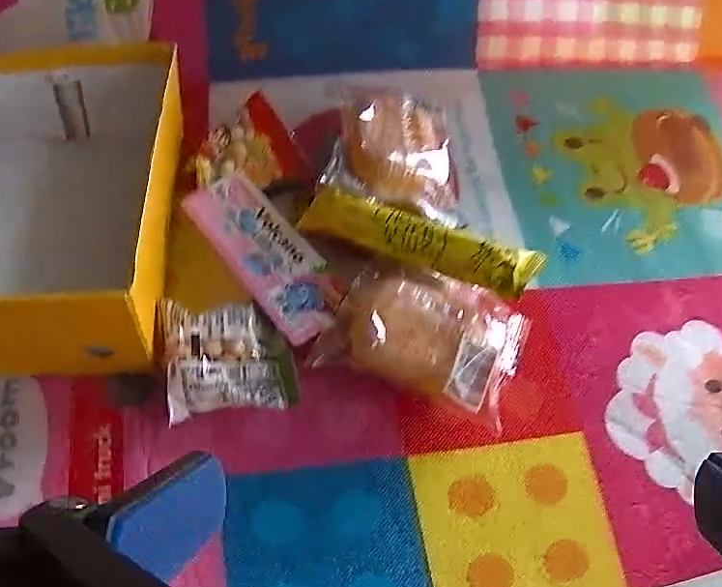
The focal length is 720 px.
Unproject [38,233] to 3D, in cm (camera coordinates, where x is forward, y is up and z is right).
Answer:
(43.0, 3.7, -20.9)

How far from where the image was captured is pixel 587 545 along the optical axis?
34.3 cm

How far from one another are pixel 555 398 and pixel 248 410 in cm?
16.9

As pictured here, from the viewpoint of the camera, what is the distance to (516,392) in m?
0.39

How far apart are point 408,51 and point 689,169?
0.750 ft

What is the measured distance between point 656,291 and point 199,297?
0.28m

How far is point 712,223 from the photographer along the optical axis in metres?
0.47

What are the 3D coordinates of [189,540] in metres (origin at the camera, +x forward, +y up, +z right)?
(0.118, -0.042, -0.031)

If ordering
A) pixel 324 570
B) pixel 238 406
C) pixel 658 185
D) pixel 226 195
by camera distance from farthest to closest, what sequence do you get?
pixel 658 185 → pixel 226 195 → pixel 238 406 → pixel 324 570

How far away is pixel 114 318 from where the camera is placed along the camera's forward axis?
1.105 feet

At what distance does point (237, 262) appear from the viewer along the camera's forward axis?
0.40 meters

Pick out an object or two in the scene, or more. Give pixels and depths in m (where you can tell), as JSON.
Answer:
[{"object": "yellow bar", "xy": [418, 240], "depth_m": 0.395}, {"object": "pink packet", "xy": [269, 254], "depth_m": 0.409}, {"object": "wrapped bun", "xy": [428, 341], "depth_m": 0.363}, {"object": "colourful mat", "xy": [351, 553], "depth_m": 0.339}, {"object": "clear nut pack", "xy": [220, 360]}]

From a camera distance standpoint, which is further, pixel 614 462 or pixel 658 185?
pixel 658 185

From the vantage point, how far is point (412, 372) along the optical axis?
14.22 inches

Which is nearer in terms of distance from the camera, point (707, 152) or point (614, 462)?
point (614, 462)

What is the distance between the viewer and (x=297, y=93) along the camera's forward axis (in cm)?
50.7

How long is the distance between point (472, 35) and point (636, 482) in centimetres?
33.9

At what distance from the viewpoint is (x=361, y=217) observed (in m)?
0.40
